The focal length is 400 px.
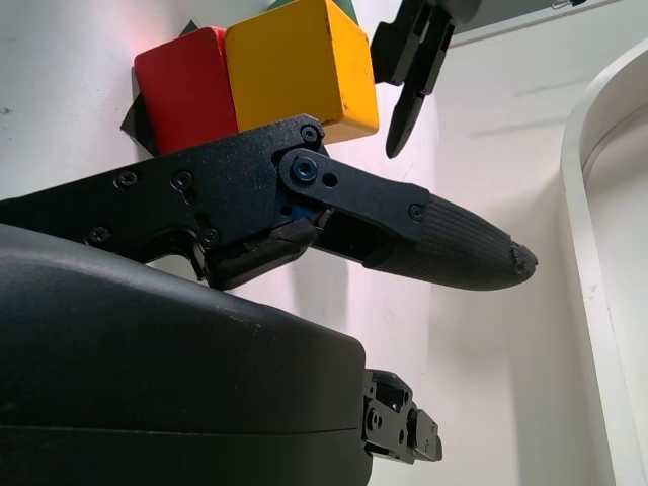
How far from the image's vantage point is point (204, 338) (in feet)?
0.199

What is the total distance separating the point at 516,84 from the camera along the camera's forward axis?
38.40 inches

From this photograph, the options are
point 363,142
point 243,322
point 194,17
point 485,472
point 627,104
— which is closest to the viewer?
point 243,322

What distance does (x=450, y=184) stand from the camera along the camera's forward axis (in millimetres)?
915

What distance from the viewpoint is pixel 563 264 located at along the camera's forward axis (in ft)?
2.425

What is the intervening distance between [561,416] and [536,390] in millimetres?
51

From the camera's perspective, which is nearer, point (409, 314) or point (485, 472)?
point (409, 314)

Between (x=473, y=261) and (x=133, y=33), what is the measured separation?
17.7cm

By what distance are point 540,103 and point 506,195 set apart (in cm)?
26.1

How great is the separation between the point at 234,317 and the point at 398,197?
1.85 inches

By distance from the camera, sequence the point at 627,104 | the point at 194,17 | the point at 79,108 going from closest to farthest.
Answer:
the point at 79,108, the point at 194,17, the point at 627,104

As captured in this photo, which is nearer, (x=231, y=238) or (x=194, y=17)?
(x=231, y=238)

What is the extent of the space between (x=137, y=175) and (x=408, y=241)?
58 millimetres

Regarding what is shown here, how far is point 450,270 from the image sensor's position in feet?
0.325

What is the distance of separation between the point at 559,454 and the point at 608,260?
0.338m

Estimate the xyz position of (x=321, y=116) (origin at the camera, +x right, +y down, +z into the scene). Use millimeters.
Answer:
(-4, -48, 150)

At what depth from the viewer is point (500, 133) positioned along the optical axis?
3.045 ft

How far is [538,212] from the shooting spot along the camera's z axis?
809 millimetres

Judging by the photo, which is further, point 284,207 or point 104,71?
point 104,71

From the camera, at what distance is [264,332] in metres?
0.070

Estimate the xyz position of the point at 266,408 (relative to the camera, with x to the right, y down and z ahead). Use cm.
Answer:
(-1.1, 2.8, 6.9)

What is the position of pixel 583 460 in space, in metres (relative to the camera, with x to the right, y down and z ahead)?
(0.387, 0.333, 0.607)

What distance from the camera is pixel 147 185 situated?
0.076 m
